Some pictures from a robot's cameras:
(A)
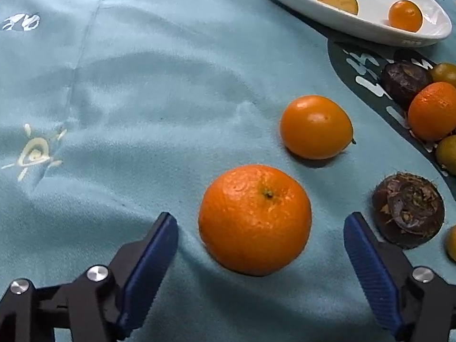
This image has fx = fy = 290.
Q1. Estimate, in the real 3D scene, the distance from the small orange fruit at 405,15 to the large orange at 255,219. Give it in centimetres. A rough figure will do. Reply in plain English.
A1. Estimated: 26 cm.

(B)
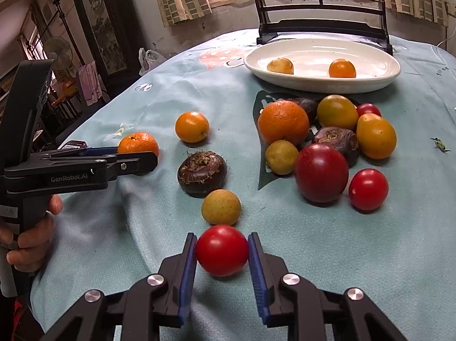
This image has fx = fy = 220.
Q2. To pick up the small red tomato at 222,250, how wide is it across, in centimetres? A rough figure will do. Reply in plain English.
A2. About 3 cm across.

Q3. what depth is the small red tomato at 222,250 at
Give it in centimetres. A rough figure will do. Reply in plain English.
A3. Roughly 11 cm.

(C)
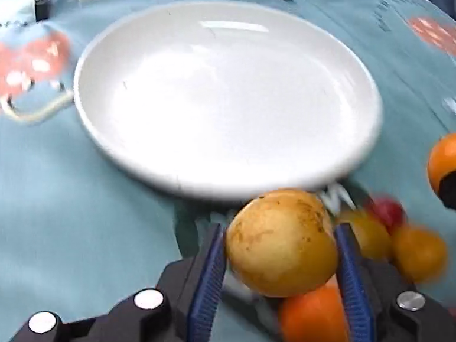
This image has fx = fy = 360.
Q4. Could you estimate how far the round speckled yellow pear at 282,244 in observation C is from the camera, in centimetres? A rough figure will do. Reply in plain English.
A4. Roughly 10 cm from the viewpoint.

